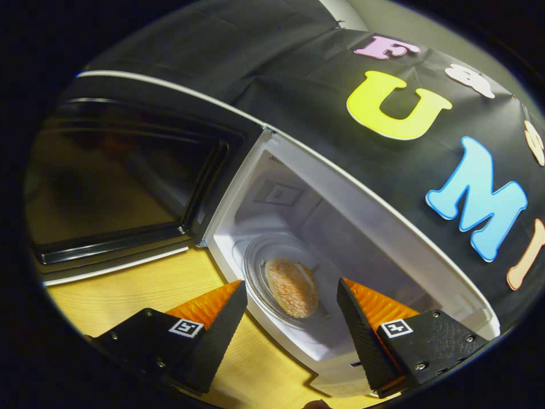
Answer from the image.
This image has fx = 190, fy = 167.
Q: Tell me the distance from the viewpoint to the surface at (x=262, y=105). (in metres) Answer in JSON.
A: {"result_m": 0.694}
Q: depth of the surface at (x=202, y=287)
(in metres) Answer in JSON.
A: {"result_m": 0.229}
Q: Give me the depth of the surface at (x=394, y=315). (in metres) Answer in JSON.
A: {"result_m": 0.070}
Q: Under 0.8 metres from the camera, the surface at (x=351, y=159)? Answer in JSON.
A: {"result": true}
